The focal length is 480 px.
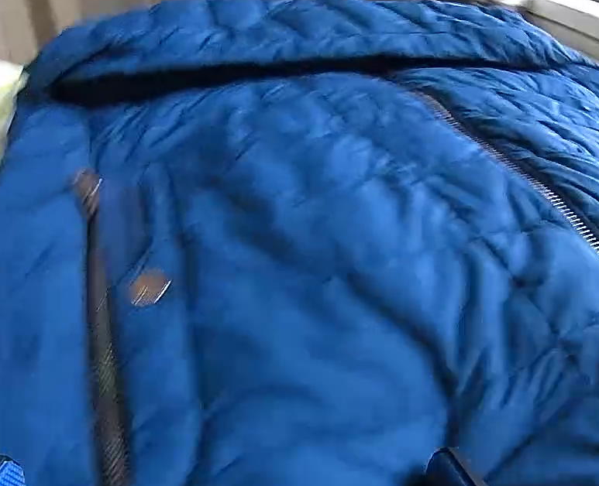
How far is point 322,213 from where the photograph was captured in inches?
7.17

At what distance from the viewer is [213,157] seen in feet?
0.735

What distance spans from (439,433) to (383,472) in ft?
0.063

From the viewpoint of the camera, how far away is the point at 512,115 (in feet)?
0.843

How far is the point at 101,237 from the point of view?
0.184 metres

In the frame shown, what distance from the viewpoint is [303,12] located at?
1.204 ft

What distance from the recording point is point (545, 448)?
0.336 feet

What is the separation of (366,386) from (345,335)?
0.018 meters

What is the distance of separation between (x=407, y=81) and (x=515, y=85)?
0.081 metres

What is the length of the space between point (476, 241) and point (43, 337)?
154 mm

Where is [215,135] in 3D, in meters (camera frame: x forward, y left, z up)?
(0.243, 0.042, 0.057)

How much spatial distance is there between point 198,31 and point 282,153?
0.177 metres

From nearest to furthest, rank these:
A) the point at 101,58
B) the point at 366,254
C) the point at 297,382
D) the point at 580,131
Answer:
the point at 297,382 < the point at 366,254 < the point at 580,131 < the point at 101,58

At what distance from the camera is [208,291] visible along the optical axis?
15.5 centimetres

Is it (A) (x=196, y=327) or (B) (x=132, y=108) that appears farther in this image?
(B) (x=132, y=108)

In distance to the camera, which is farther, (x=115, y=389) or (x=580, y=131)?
(x=580, y=131)

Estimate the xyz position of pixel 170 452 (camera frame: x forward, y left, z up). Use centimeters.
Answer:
(11.0, 3.2, -5.3)

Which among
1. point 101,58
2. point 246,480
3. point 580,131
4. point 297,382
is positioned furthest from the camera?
point 101,58

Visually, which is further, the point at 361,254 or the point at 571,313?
the point at 361,254

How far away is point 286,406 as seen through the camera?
0.394 feet

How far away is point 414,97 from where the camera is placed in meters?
0.280

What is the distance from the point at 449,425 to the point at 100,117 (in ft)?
0.888

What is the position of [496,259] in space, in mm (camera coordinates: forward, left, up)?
(158, -69, -4)
